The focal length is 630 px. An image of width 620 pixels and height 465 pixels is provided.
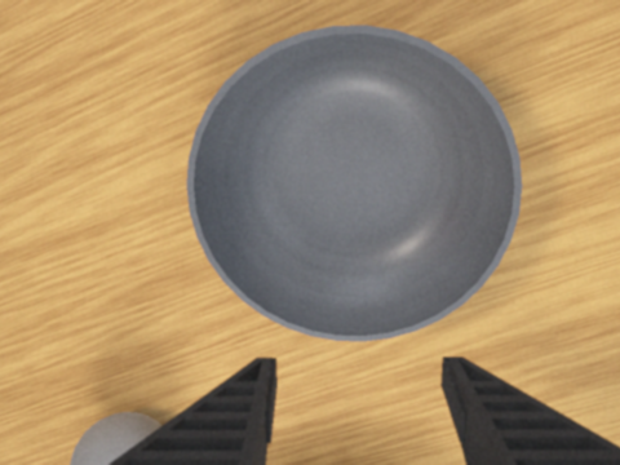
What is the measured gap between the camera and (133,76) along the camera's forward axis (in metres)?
0.291

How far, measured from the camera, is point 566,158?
0.288 metres

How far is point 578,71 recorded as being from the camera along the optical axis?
27.3cm

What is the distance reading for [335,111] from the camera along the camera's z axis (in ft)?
0.935

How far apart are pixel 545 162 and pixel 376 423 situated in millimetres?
170

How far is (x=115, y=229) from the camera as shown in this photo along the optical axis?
0.323 m

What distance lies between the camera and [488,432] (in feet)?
0.422

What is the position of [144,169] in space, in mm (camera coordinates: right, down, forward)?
(-81, -31, 309)

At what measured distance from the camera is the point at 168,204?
31.5cm

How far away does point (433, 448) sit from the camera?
359mm

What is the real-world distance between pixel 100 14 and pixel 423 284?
191 mm

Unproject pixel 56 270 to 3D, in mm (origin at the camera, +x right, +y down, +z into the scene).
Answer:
(-136, 20, 336)

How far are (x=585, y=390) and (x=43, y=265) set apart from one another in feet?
0.970

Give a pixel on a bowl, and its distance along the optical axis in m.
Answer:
[354,184], 0.298 m

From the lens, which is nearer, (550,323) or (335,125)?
(335,125)

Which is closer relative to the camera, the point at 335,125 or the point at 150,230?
the point at 335,125

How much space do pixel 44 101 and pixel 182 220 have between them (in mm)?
86
